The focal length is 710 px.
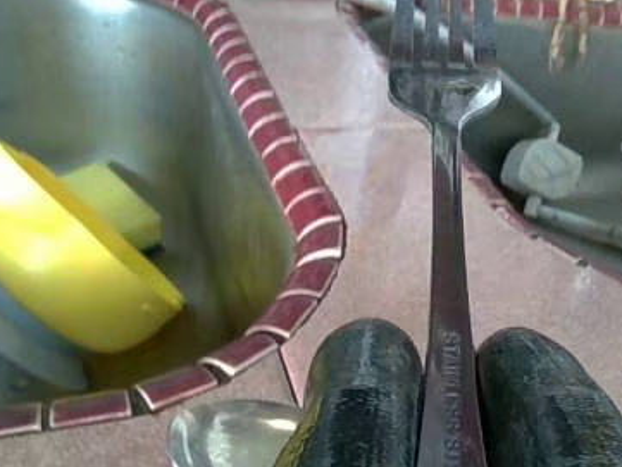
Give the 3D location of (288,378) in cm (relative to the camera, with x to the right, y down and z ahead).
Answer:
(-0.6, 3.8, 18.1)

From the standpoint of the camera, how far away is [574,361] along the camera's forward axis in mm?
81

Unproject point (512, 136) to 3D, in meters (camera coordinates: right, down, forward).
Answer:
(0.163, -0.078, 0.554)

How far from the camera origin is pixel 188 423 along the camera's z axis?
16.6 cm

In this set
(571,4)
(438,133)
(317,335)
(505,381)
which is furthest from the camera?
(571,4)

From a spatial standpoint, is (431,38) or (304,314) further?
(304,314)

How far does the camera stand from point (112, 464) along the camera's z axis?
0.506 feet

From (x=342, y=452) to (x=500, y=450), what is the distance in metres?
0.020

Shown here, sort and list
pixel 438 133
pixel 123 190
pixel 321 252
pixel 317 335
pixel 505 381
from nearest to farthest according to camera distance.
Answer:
pixel 505 381, pixel 438 133, pixel 317 335, pixel 321 252, pixel 123 190

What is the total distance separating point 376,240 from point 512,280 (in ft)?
0.157

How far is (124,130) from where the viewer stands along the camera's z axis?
460 mm

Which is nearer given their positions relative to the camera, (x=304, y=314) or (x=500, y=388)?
(x=500, y=388)

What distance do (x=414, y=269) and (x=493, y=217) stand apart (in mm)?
51

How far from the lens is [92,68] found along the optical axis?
439 mm

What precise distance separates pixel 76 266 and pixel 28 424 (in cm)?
16.1

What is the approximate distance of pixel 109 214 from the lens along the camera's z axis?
1.436 feet

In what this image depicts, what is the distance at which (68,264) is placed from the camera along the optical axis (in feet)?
1.030

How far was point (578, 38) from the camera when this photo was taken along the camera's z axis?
20.78 inches

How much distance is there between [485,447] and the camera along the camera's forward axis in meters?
0.080

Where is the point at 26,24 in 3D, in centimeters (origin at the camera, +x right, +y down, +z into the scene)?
(-15.7, -11.5, 41.9)

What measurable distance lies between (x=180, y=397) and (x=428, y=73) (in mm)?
97

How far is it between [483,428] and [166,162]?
396mm

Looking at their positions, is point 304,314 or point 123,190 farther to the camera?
point 123,190
